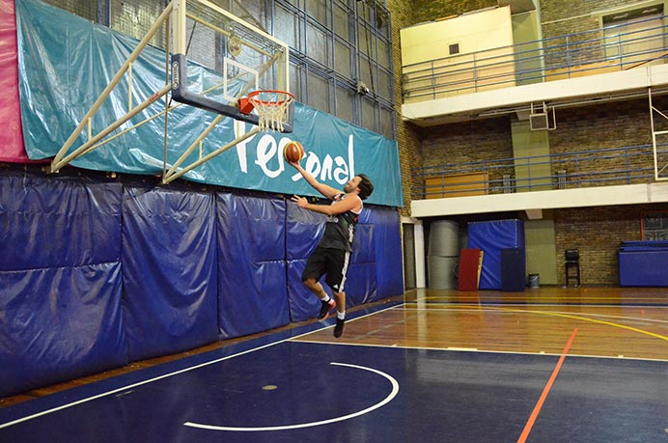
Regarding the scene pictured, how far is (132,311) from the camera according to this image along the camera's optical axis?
5566mm

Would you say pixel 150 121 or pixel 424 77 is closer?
pixel 150 121

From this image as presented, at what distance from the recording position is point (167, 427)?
11.4ft

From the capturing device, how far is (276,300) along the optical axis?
25.7 ft

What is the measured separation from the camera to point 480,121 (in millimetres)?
14250

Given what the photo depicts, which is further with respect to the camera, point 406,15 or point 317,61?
point 406,15

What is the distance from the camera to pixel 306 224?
28.6ft

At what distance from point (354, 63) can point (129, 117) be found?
7674 mm

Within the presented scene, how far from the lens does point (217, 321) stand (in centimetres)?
676

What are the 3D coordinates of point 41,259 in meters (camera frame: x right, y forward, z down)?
(-2.80, 4.74, 0.36)

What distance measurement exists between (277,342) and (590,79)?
9568mm

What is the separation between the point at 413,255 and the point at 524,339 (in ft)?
25.8

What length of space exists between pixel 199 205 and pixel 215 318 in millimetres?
1540

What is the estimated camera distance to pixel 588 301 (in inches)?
377

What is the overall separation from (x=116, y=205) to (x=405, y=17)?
1168cm

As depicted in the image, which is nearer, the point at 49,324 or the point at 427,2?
the point at 49,324

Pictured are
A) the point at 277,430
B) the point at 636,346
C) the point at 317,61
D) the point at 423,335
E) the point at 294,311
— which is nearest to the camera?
the point at 277,430

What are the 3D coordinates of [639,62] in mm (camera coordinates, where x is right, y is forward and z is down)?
(7056, 11445, -3678)

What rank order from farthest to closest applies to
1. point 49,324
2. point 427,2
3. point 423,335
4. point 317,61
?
point 427,2, point 317,61, point 423,335, point 49,324

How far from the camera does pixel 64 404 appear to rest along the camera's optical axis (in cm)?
406

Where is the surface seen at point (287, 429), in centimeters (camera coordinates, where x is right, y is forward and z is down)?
(-32, 337, 141)

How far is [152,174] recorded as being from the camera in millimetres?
5871

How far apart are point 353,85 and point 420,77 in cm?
329
